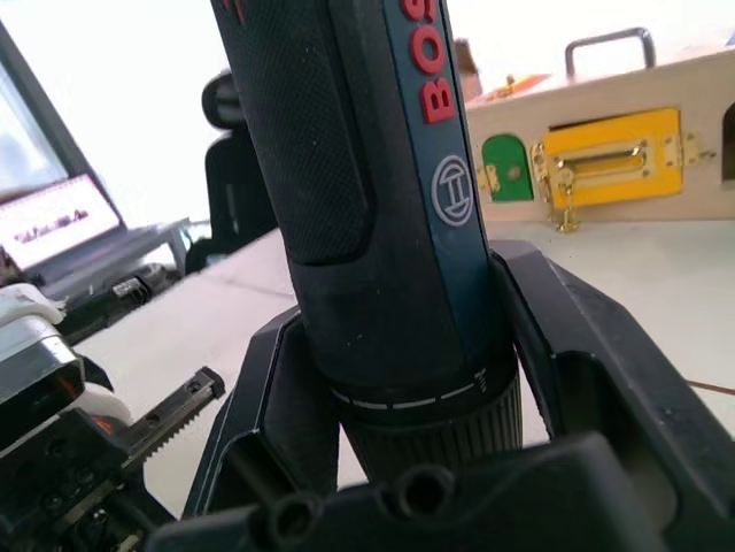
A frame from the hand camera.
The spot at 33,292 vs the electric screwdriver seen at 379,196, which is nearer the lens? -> Comparing how far the spot at 33,292 and the electric screwdriver seen at 379,196 are from the camera, the nearer is the electric screwdriver seen at 379,196.
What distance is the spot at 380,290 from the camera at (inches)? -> Relative to the camera, the spot at 380,290 sits at a depth of 2.6 in.
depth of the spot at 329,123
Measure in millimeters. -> The z-distance from the camera to the spot at 329,123 is 61 mm.
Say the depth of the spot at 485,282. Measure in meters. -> The range from the camera to the spot at 485,282 is 0.072 m.
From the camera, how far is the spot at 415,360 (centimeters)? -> Relative to the camera, the spot at 415,360 sits at a depth of 7.0 cm.
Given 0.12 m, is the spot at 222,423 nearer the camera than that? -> Yes
